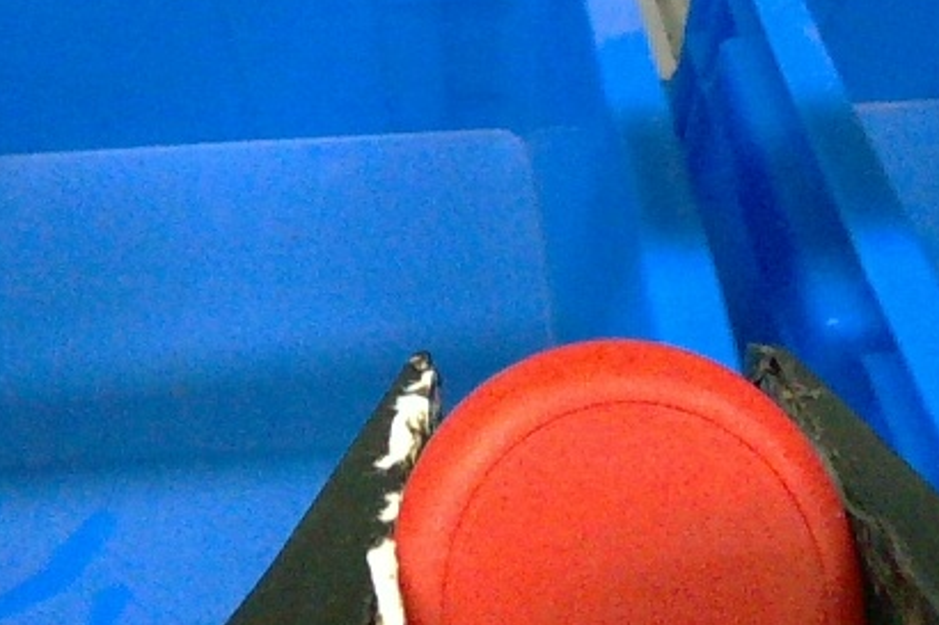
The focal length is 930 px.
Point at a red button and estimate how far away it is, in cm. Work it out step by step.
Pixel: (624, 529)
Edge pixels: (399, 521), (846, 521)
Size in pixels = 846 - 399 = 447 px
Physical size: about 3.4 cm
Distance from the camera = focal length * physical size / size in pixels = 930 * 3.4 / 447 = 7.1 cm
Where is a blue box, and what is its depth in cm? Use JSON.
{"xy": [166, 129], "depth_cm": 41.8}
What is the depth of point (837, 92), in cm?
24.5
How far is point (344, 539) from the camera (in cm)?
6.7
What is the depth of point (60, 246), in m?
0.397
